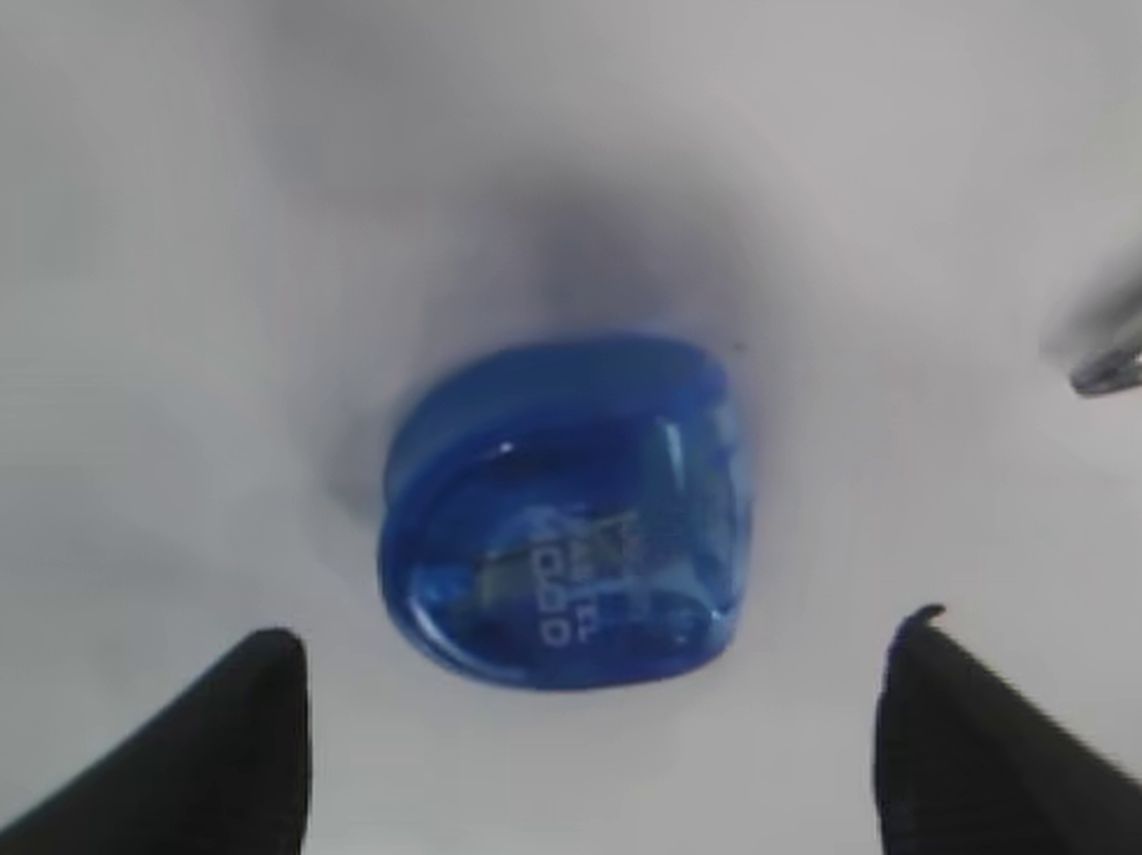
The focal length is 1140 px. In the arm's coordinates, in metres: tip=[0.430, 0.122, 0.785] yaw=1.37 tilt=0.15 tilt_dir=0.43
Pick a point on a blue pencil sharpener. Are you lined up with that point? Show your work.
Blue pencil sharpener: pixel (574, 504)
Spot straight below the gripper: (593, 686)
Error right in the picture ≈ -0.003 m
Error up in the picture ≈ 0.023 m
Picture right, in the arm's axes = (cos(yaw), sin(yaw)) = (cos(1.37), sin(1.37)) = (0.199, 0.980)
Picture up, in the arm's axes = (-sin(yaw), cos(yaw)) = (-0.980, 0.199)
Move = error right · picture right + error up · picture up = -0.003 · (0.199, 0.980) + 0.023 · (-0.980, 0.199) = (-0.023, 0.002) m
New position = tip + move = (0.430, 0.122) + (-0.023, 0.002) = (0.407, 0.124) m
Length of the move = √((-0.023)² + 0.002²) = 0.023 m
Lined up (within 0.02 m)? 0.023 ≥ 0.02, so no
